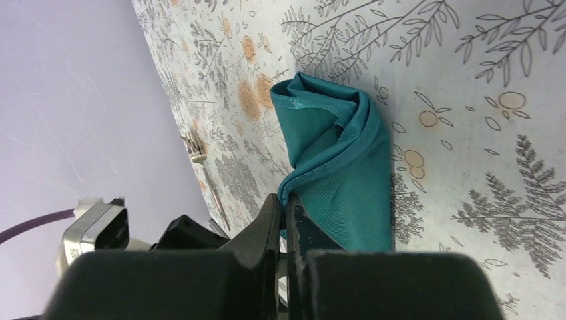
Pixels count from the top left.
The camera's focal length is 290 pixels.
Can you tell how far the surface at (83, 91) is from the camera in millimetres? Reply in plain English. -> About 551 millimeters.
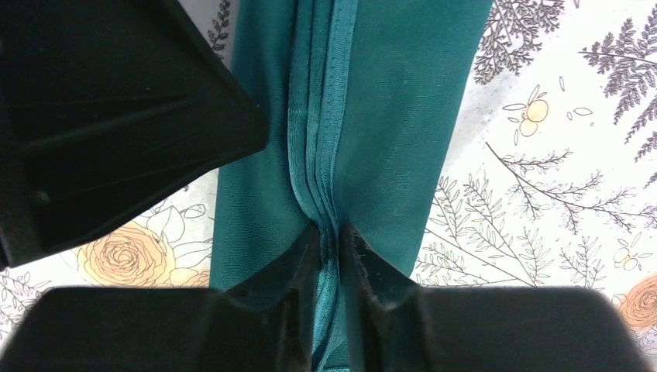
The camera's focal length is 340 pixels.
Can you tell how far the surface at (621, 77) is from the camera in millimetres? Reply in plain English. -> About 143 millimeters.
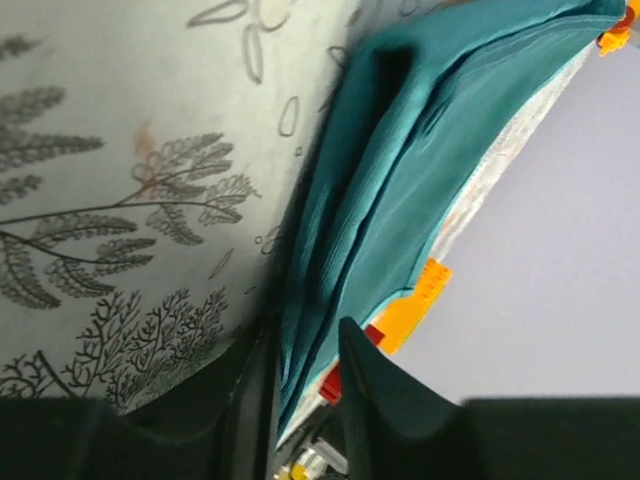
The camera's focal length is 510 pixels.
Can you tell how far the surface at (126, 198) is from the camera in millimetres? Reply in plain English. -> About 63 millimeters.
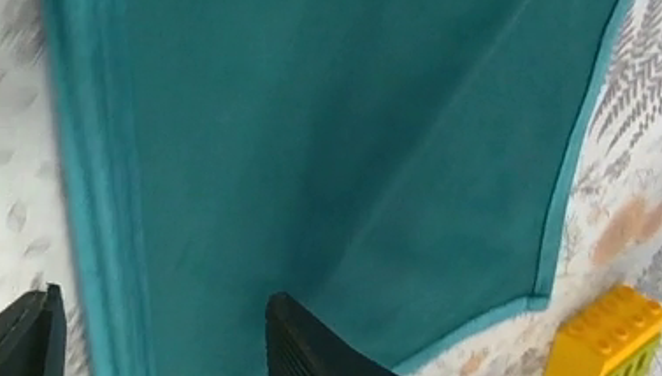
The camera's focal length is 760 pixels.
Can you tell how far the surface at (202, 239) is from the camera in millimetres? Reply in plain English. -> About 222 millimeters.
